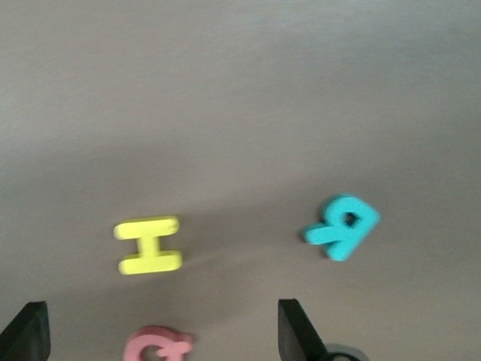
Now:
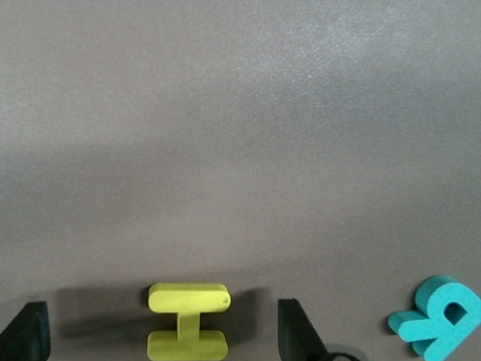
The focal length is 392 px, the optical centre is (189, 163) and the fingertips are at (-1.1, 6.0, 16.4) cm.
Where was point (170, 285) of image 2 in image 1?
[133, 219]
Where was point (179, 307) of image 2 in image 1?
[141, 233]
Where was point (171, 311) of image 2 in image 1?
[135, 236]
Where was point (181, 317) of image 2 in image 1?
[142, 240]
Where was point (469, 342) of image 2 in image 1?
[366, 240]
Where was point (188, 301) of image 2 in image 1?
[147, 228]
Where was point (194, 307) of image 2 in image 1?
[152, 232]
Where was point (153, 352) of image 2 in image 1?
[124, 267]
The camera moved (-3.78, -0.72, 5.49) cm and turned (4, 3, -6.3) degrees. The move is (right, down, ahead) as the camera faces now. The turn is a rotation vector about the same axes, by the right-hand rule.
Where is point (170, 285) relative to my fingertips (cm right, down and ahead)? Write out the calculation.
Match in image 1: (133, 219)
Lens distortion: small
Without the rotation = (133, 219) rotated by (-4, -3, 6.3) degrees = (104, 240)
Parallax in x = 104 - 170 = -66 px
Pixels from centre = 104 - 189 = -85 px
Depth = (focal length × move right - pixels from centre × move ahead) / parallax = (392 × (-3.78) - (-85) × 5.49) / (-66) = (-1481.76 - (-466.65)) / (-66) = -1015.11 / (-66) = 15.4 cm
Right of the camera = (x - centre x) × depth / focal length = (170 - 189) × 15.4 / 392 = -0.7 cm
Down from the camera = (y - centre y) × depth / focal length = (285 - 163) × 15.4 / 392 = 4.8 cm
From the fingertips = (right, down, depth) - fingertips = (-0.7, 4.8, 15.4) - (-1.1, 6.0, 16.4) = (0.4, -1.2, -1.0) cm
Between the fingers? maybe
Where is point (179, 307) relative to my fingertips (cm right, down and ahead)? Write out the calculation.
Match in image 1: (141, 233)
Lens distortion: small
Without the rotation = (141, 233) rotated by (-4, -3, 6.3) degrees = (110, 255)
Parallax in x = 110 - 179 = -69 px
Pixels from centre = 110 - 189 = -79 px
Depth = (focal length × move right - pixels from centre × move ahead) / parallax = (392 × (-3.78) - (-79) × 5.49) / (-69) = (-1481.76 - (-433.71)) / (-69) = -1048.05 / (-69) = 15.2 cm
Right of the camera = (x - centre x) × depth / focal length = (179 - 189) × 15.2 / 392 = -0.4 cm
Down from the camera = (y - centre y) × depth / focal length = (307 - 163) × 15.2 / 392 = 5.6 cm
From the fingertips = (right, down, depth) - fingertips = (-0.4, 5.6, 15.2) - (-1.1, 6.0, 16.4) = (0.7, -0.4, -1.2) cm
Between the fingers? yes
